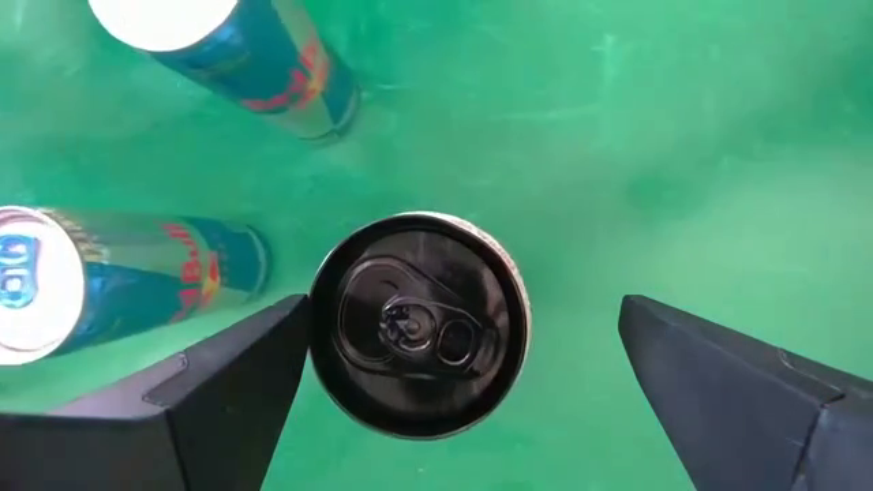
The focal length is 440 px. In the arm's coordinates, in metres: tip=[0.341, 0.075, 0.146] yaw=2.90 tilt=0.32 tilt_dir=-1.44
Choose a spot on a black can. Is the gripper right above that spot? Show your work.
Black can: at (419, 295)
Going straight down, the gripper lands at: (478, 321)
Offset right in the image: about -0.014 m
Offset up in the image: about 0.008 m
Image right, in the arm's axes = (cos(yaw), sin(yaw)) = (cos(2.90), sin(2.90)) = (-0.971, 0.239)
Image up, in the arm's axes = (-sin(yaw), cos(yaw)) = (-0.239, -0.971)
Move = offset right * image right + offset up * image up = -0.014 * (-0.971, 0.239) + 0.008 * (-0.239, -0.971) = (0.012, -0.011) m
New position = tip + move = (0.341, 0.075) + (0.012, -0.011) = (0.353, 0.064) m
Distance to move = sqrt(0.012^2 + (-0.011)^2) = 0.016 m
Lined up (within 0.02 m)? 0.016 < 0.02, so yes
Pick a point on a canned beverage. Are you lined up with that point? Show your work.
Canned beverage: at (111, 274)
Going straight down, the gripper lands at: (478, 321)
Offset right in the image: about -0.128 m
Offset up in the image: about 0.006 m
Image right, in the arm's axes = (cos(yaw), sin(yaw)) = (cos(2.90), sin(2.90)) = (-0.971, 0.239)
Image up, in the arm's axes = (-sin(yaw), cos(yaw)) = (-0.239, -0.971)
Move = offset right * image right + offset up * image up = -0.128 * (-0.971, 0.239) + 0.006 * (-0.239, -0.971) = (0.123, -0.036) m
New position = tip + move = (0.341, 0.075) + (0.123, -0.036) = (0.464, 0.039) m
Distance to move = sqrt(0.123^2 + (-0.036)^2) = 0.128 m
Lined up (within 0.02 m)? 0.128 >= 0.02, so no
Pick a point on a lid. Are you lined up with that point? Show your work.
Lid: at (41, 263)
Going straight down, the gripper lands at: (478, 321)
Offset right in the image: about -0.140 m
Offset up in the image: about 0.011 m
Image right, in the arm's axes = (cos(yaw), sin(yaw)) = (cos(2.90), sin(2.90)) = (-0.971, 0.239)
Image up, in the arm's axes = (-sin(yaw), cos(yaw)) = (-0.239, -0.971)
Move = offset right * image right + offset up * image up = -0.140 * (-0.971, 0.239) + 0.011 * (-0.239, -0.971) = (0.133, -0.044) m
New position = tip + move = (0.341, 0.075) + (0.133, -0.044) = (0.474, 0.031) m
Distance to move = sqrt(0.133^2 + (-0.044)^2) = 0.140 m
Lined up (within 0.02 m)? 0.140 >= 0.02, so no
